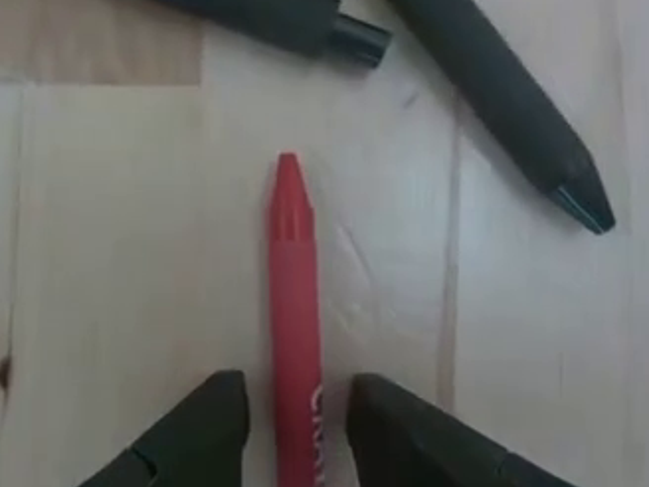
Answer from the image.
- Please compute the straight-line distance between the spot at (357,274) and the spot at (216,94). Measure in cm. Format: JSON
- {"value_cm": 3.1}
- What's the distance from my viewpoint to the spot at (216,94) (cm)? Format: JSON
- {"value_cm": 8.7}
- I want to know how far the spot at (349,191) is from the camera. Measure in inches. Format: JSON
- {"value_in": 3.6}
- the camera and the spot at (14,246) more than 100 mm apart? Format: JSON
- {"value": false}
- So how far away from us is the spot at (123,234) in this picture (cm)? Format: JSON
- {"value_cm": 8.4}
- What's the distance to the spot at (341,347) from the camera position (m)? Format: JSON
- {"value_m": 0.090}
